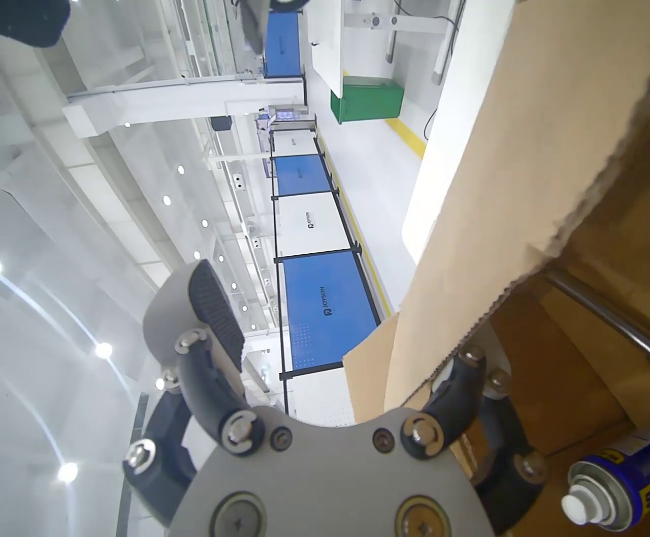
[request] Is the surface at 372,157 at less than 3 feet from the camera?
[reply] No.
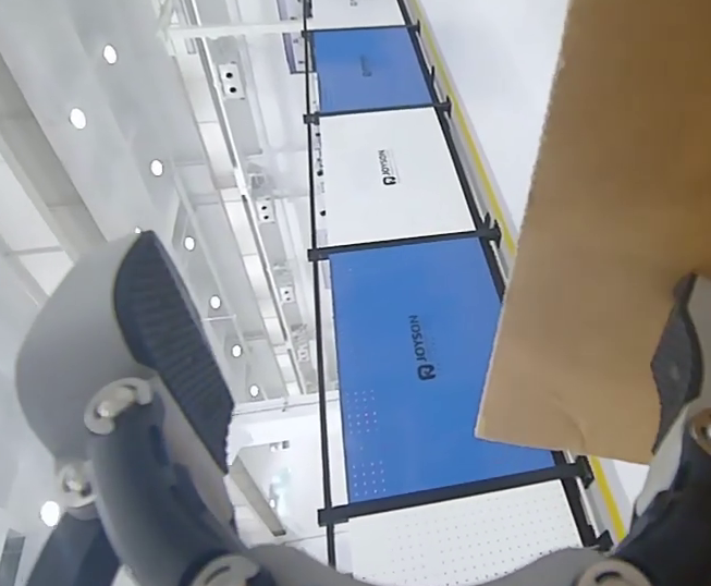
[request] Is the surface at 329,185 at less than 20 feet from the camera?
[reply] Yes.
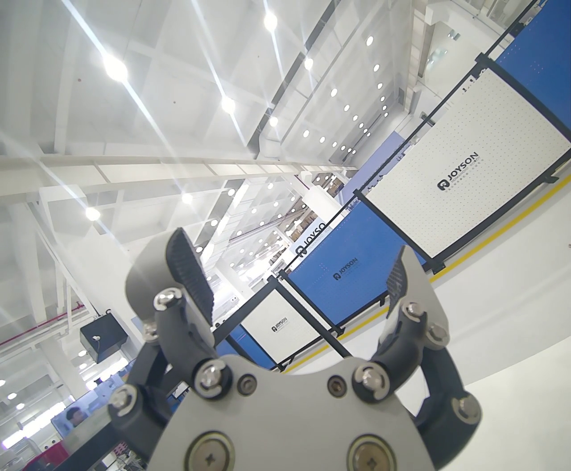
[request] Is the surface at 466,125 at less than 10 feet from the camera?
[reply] Yes.
